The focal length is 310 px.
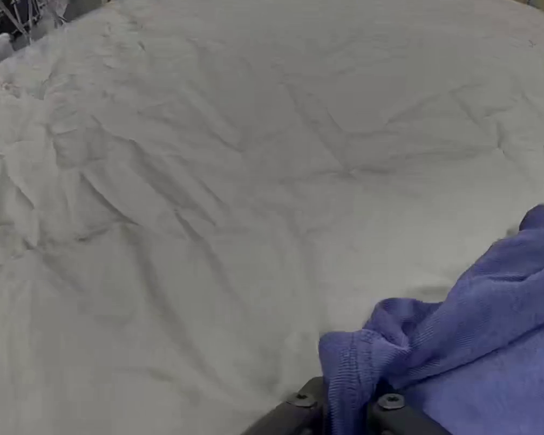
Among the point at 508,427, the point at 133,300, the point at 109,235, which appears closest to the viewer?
the point at 508,427

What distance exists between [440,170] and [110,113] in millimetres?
263

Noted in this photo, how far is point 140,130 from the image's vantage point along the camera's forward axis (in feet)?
0.718

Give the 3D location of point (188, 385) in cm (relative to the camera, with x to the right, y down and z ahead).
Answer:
(-3.9, 6.8, 11.6)

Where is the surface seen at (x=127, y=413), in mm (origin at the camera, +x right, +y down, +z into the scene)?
(-69, 81, 110)

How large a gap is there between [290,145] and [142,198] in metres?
0.095

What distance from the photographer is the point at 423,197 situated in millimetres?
158

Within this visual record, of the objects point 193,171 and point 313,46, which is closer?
point 193,171

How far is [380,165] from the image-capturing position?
0.175m

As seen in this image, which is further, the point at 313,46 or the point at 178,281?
the point at 313,46

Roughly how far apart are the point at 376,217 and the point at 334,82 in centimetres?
13.7

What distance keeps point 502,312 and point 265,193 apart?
0.129 metres

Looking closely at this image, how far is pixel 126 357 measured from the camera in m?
0.125

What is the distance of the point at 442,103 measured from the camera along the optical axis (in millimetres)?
213

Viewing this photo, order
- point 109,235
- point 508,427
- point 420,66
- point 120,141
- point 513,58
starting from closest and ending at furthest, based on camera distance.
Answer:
1. point 508,427
2. point 109,235
3. point 120,141
4. point 420,66
5. point 513,58

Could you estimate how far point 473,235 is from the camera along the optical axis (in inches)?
5.52

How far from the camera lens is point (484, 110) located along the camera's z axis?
0.209 meters

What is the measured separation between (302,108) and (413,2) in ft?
1.340

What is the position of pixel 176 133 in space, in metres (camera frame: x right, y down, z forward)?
(-0.069, -0.059, 0.210)

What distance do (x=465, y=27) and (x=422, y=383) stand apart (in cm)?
49.2

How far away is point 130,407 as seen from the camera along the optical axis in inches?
4.40

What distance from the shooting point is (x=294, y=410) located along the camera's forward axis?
3.08 inches

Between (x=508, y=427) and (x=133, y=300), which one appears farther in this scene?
(x=133, y=300)
